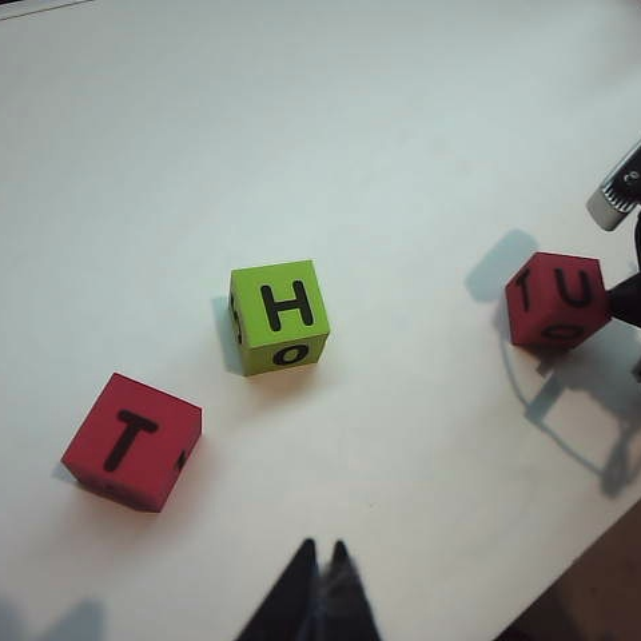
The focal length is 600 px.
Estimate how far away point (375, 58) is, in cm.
54.1
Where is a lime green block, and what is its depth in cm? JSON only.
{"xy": [279, 317], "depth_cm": 35.9}
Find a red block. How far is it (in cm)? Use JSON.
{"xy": [558, 307], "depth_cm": 41.1}
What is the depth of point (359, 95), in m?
0.518
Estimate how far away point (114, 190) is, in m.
0.421
